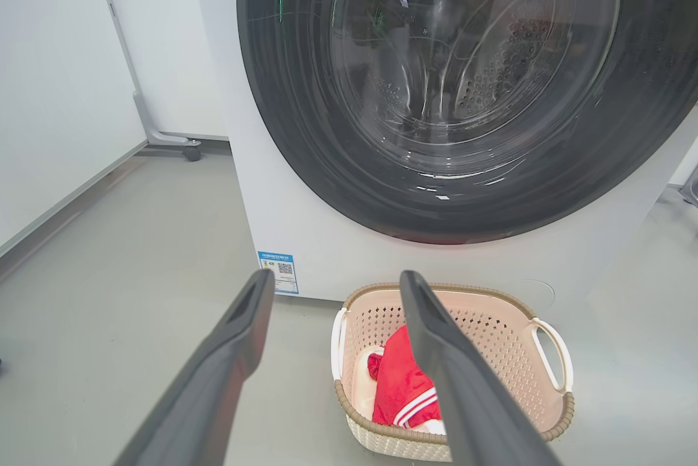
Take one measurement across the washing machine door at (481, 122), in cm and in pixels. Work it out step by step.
Actual size ~ 43.1 cm
Edge pixels: (264, 122), (681, 122)
Size in the image = 681 - 264 = 417 px
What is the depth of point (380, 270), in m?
0.537
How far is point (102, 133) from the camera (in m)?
0.841
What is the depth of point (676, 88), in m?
0.277
